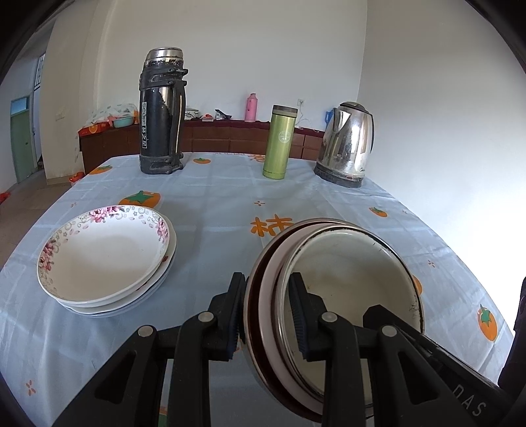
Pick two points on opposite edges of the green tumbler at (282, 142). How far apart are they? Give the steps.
Actual span: about 5.7 cm
Edges: (267, 141), (291, 144)
Apparent span = sqrt((291 - 267)^2 + (144 - 141)^2) = 24 px
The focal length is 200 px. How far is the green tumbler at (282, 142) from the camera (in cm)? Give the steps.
Distance from the camera = focal length * actual span / apparent span = 200 * 5.7 / 24 = 47.5 cm
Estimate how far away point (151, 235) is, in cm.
22.0
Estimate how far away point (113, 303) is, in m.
0.125
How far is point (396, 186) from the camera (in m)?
1.727
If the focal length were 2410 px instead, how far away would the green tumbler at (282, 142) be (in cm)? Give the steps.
Distance from the camera = focal length * actual span / apparent span = 2410 * 5.7 / 24 = 572.4 cm
